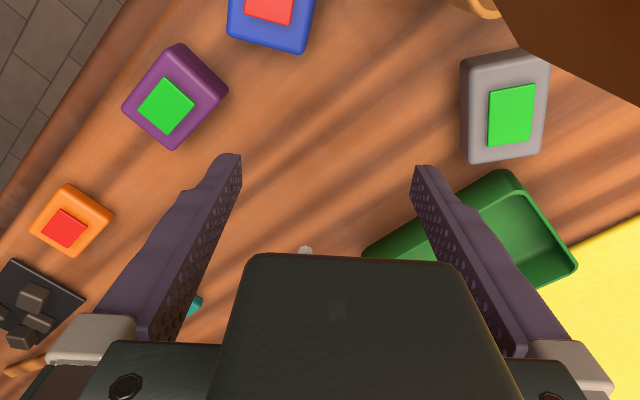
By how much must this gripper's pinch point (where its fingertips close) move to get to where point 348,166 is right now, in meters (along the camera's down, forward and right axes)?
(-0.014, 0.104, 0.019)

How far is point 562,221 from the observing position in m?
0.29

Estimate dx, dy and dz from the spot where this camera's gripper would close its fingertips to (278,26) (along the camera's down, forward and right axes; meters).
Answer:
(-0.084, 0.026, -0.026)

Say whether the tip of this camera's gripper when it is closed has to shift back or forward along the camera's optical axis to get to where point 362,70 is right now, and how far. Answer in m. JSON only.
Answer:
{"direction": "forward", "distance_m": 0.063}

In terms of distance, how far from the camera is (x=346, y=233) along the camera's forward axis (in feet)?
1.01

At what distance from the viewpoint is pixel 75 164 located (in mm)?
286

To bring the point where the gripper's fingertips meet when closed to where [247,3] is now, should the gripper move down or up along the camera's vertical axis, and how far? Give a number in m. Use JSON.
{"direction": "up", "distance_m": 0.092}

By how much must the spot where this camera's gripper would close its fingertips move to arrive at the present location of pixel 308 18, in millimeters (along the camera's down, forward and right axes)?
(-87, 24, -10)

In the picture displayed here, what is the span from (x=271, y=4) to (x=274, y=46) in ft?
0.07

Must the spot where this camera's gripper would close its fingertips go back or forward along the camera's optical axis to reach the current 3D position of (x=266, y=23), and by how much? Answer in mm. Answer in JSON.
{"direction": "forward", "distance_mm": 25}

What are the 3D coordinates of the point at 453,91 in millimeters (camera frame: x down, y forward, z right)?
(-73, 235, 89)

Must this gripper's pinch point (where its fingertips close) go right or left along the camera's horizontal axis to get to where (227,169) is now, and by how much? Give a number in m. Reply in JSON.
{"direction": "left", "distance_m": 0.042}

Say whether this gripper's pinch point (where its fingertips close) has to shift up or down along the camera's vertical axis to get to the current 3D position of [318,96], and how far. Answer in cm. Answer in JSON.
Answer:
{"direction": "up", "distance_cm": 6.0}

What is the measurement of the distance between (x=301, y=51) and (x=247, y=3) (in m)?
0.04

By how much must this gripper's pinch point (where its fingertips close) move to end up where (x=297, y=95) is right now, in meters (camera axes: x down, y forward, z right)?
(-0.060, 0.075, -0.019)

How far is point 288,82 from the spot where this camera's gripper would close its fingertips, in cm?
10.1

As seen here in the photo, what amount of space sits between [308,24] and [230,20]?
0.141 feet

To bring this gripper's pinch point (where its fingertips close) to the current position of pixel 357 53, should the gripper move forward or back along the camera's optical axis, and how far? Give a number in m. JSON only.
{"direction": "forward", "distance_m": 0.058}

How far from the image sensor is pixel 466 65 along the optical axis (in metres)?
0.21

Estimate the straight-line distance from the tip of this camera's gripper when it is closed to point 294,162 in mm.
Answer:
109
